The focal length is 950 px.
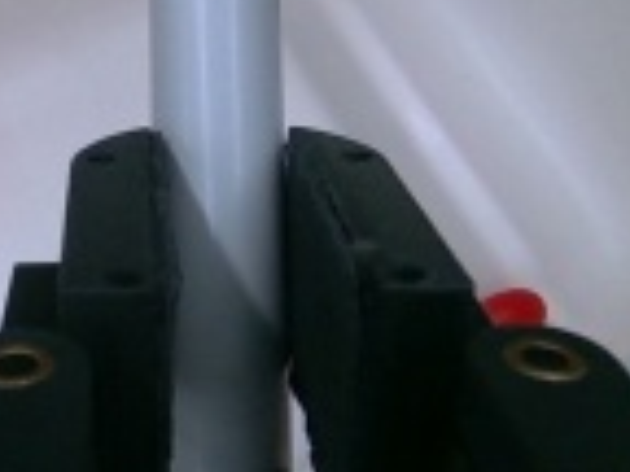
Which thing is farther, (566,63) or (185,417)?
(566,63)

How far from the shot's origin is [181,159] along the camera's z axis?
9.9cm

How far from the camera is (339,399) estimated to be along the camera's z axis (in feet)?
0.269

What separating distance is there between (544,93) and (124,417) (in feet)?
0.789

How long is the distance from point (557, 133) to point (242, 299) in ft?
0.718

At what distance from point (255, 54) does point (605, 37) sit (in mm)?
190

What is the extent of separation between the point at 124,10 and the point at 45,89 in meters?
0.036

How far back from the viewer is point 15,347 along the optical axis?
69 mm

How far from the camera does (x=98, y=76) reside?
29.5cm

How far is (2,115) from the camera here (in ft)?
0.947

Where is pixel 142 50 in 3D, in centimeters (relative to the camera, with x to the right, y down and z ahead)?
(-5.6, -6.0, 29.8)

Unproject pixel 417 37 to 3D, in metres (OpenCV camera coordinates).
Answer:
(0.031, -0.063, 0.307)

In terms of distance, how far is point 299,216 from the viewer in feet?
0.305

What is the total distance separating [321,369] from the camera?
87 mm

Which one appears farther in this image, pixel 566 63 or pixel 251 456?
pixel 566 63

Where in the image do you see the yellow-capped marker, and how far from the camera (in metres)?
[212, 54], 0.099 metres

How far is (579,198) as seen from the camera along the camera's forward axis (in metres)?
0.299
